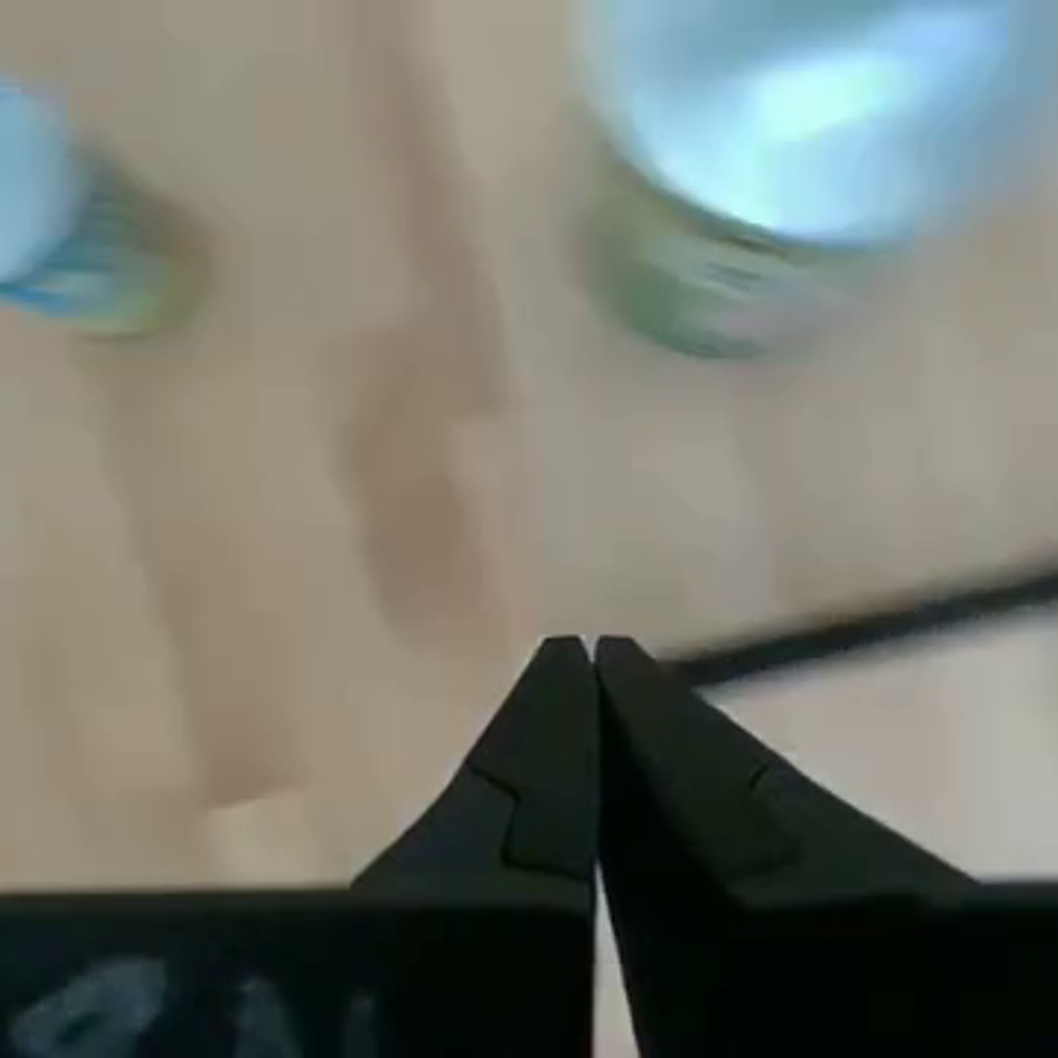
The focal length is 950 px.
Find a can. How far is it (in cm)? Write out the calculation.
Position in the image: (16, 218)
Opposite edges: (9, 301), (70, 126)
Apparent size = sqrt((70 - 9)**2 + (301 - 126)**2) = 185 px
Physical size ~ 6.1 cm
Depth = focal length * physical size / apparent size = 950 * 6.1 / 185 = 31.3 cm
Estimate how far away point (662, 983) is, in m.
0.075
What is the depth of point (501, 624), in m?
0.384
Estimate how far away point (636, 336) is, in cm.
37.9
